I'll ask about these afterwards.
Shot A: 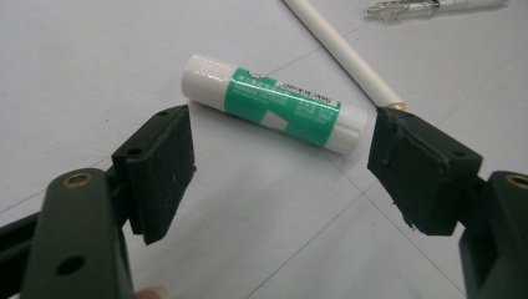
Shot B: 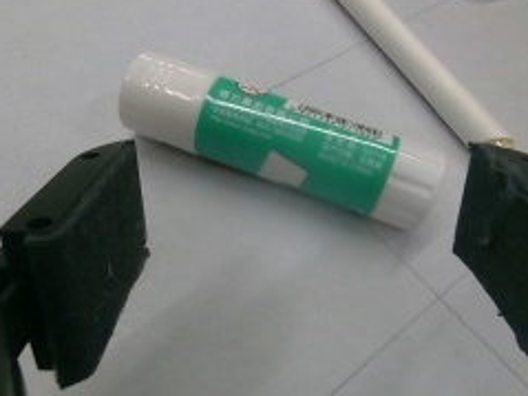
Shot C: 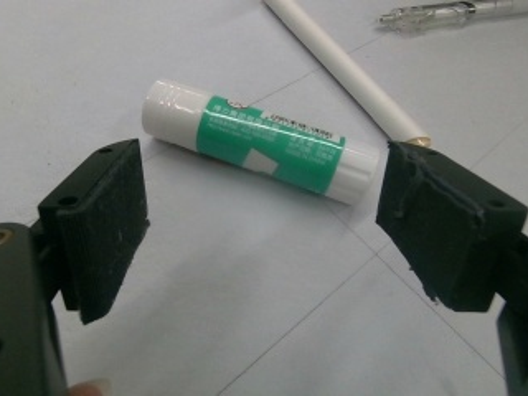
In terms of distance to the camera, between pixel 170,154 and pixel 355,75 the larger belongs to pixel 355,75.
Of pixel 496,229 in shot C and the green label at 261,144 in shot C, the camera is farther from the green label at 261,144 in shot C.
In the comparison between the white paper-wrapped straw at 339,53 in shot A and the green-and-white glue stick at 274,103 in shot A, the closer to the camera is the green-and-white glue stick.
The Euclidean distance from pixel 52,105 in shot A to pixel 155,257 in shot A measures 0.107 m.
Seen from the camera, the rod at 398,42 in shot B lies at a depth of 0.184 m.
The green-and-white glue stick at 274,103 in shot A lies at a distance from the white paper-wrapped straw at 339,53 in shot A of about 0.077 m.
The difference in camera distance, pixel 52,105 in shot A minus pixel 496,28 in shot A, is -0.079 m.
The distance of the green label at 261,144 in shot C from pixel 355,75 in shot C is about 0.078 m.
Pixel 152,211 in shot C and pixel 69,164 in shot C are 0.045 m apart.
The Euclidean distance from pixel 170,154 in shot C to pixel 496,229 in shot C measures 0.125 m.
